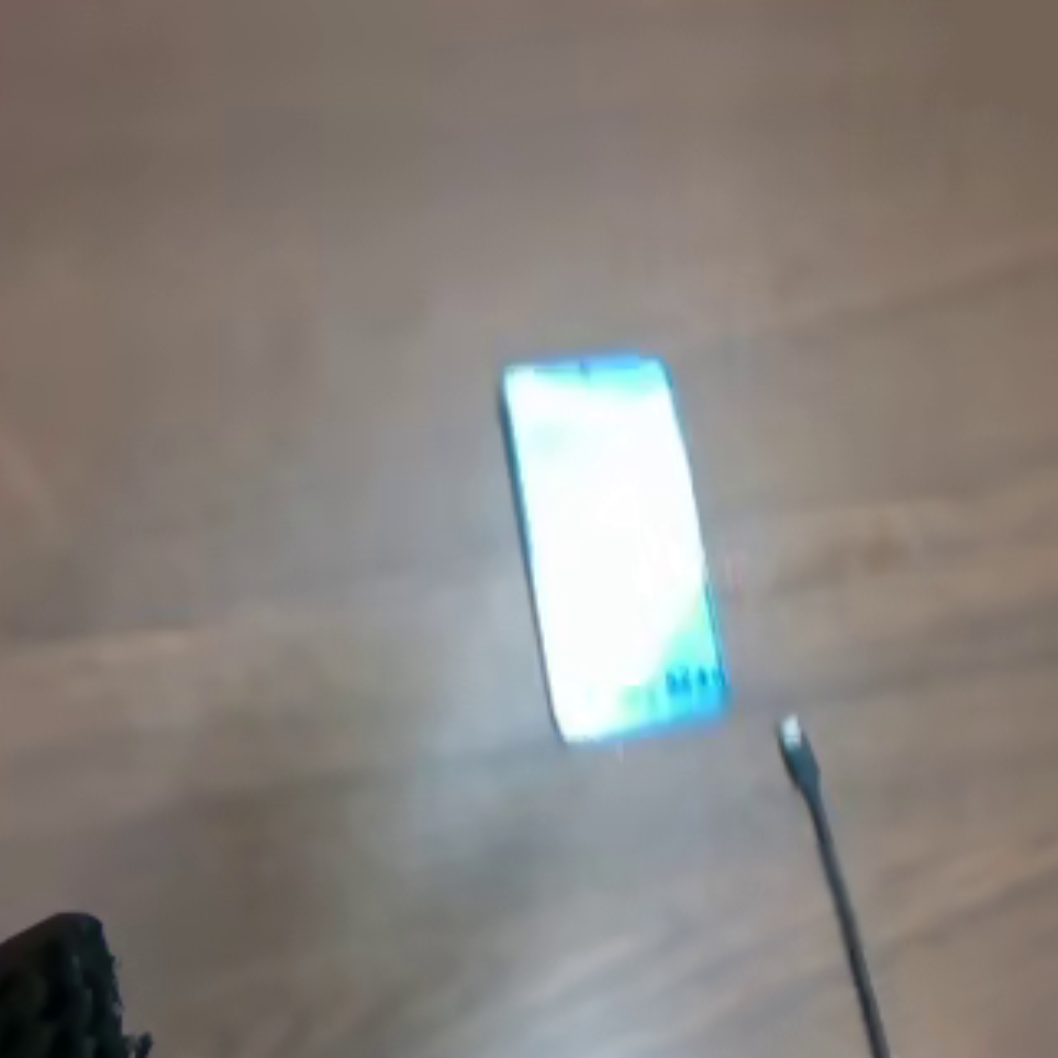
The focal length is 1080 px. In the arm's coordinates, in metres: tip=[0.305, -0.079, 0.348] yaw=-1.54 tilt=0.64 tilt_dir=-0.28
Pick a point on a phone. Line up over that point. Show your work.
Phone: pixel (608, 505)
Spot straight below the gripper: (444, 801)
Error right in the image ~ 0.066 m
Error up in the image ~ 0.126 m
Image right, in the arm's axes = (cos(yaw), sin(yaw)) = (cos(-1.54), sin(-1.54)) = (0.031, -1.000)
Image up, in the arm's axes = (-sin(yaw), cos(yaw)) = (1.000, 0.031)
Move = error right * image right + error up * image up = 0.066 * (0.031, -1.000) + 0.126 * (1.000, 0.031) = (0.128, -0.062) m
Target = tip + move = (0.305, -0.079) + (0.128, -0.062) = (0.433, -0.141) m
Length of the move = sqrt(0.128**2 + (-0.062)**2) = 0.142 m
Lined up before moving (within 0.02 m)? 0.142 >= 0.02, so no
